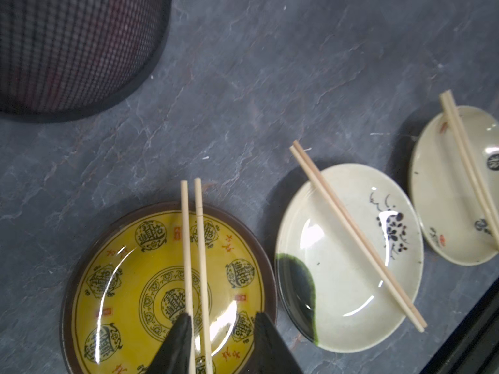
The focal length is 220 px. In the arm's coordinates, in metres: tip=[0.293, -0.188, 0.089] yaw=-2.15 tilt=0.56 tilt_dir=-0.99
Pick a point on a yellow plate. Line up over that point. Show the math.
Yellow plate: pixel (121, 270)
Spot straight below the gripper: (199, 273)
Offset right in the image ~ -0.056 m
Offset up in the image ~ 0.005 m
Image right, in the arm's axes = (cos(yaw), sin(yaw)) = (cos(-2.15), sin(-2.15)) = (-0.547, -0.837)
Image up, in the arm's axes = (-sin(yaw), cos(yaw)) = (0.837, -0.547)
Move = offset right * image right + offset up * image up = -0.056 * (-0.547, -0.837) + 0.005 * (0.837, -0.547) = (0.035, 0.044) m
Target = tip + move = (0.293, -0.188) + (0.035, 0.044) = (0.328, -0.144) m
Distance to move = sqrt(0.035**2 + 0.044**2) = 0.056 m
Already lined up (within 0.02 m)? 0.056 >= 0.02, so no
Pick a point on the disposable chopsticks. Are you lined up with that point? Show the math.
Disposable chopsticks: pixel (201, 236)
Spot straight below the gripper: (199, 273)
Offset right in the image ~ 0.001 m
Offset up in the image ~ 0.028 m
Image right, in the arm's axes = (cos(yaw), sin(yaw)) = (cos(-2.15), sin(-2.15)) = (-0.547, -0.837)
Image up, in the arm's axes = (-sin(yaw), cos(yaw)) = (0.837, -0.547)
Move = offset right * image right + offset up * image up = 0.001 * (-0.547, -0.837) + 0.028 * (0.837, -0.547) = (0.023, -0.016) m
Target = tip + move = (0.293, -0.188) + (0.023, -0.016) = (0.316, -0.204) m
Distance to move = sqrt(0.023**2 + (-0.016)**2) = 0.028 m
Lined up (within 0.02 m)? 0.028 >= 0.02, so no
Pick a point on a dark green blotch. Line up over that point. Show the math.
Dark green blotch: pixel (298, 291)
Spot straight below the gripper: (199, 273)
Offset right in the image ~ 0.085 m
Offset up in the image ~ -0.021 m
Image right, in the arm's axes = (cos(yaw), sin(yaw)) = (cos(-2.15), sin(-2.15)) = (-0.547, -0.837)
Image up, in the arm's axes = (-sin(yaw), cos(yaw)) = (0.837, -0.547)
Move = offset right * image right + offset up * image up = 0.085 * (-0.547, -0.837) + (-0.021) * (0.837, -0.547) = (-0.064, -0.060) m
Target = tip + move = (0.293, -0.188) + (-0.064, -0.060) = (0.229, -0.248) m
Distance to move = sqrt((-0.064)**2 + (-0.060)**2) = 0.088 m
Already lined up (within 0.02 m)? 0.088 >= 0.02, so no
